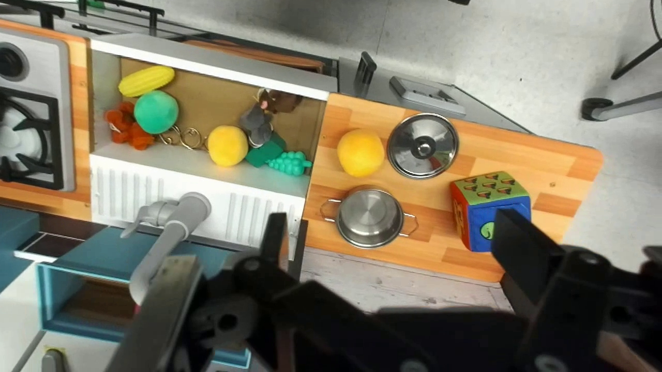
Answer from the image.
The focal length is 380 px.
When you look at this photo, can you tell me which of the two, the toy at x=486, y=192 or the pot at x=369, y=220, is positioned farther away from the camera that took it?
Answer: the pot
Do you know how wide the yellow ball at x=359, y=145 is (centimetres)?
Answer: ~5.9 cm
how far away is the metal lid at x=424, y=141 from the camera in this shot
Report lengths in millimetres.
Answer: ~520 mm
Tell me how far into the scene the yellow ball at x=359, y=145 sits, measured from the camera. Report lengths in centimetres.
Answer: ~49.0 cm
